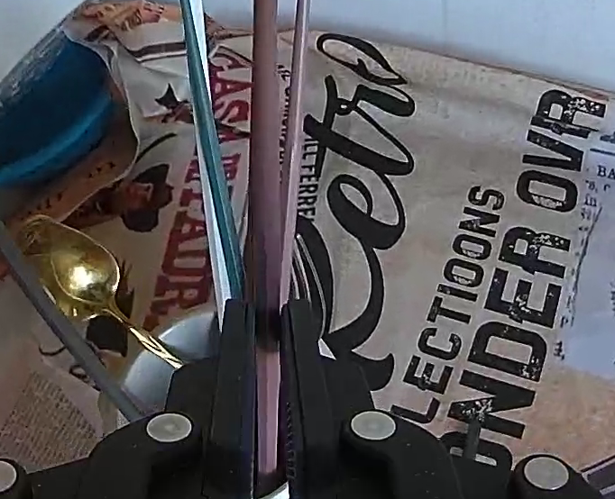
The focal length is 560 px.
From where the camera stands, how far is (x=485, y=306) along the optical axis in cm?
29.9

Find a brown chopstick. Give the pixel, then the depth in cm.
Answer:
[262, 145], 13.6 cm

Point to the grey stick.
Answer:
(21, 272)

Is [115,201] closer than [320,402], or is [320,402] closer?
[320,402]

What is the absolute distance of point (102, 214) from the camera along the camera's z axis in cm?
37.4

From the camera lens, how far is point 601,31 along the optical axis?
0.279m

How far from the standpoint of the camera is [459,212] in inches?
13.09

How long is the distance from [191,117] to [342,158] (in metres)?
0.128

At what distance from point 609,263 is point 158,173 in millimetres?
307

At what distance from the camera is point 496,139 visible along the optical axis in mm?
355

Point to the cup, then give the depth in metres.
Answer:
[193, 331], 0.217 metres

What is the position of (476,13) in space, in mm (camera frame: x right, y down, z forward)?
(106, -141, 307)

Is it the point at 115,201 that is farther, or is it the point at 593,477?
the point at 115,201

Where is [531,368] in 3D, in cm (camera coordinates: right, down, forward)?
(11.9, 6.5, 27.5)

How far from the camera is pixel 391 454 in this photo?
7.6cm

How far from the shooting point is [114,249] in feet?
1.170

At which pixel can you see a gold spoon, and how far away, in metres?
[83,276], 0.188 metres

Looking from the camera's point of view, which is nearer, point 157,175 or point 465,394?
point 465,394

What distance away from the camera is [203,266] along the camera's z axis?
1.118 ft

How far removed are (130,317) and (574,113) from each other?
29.2cm

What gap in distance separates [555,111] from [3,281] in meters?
0.382
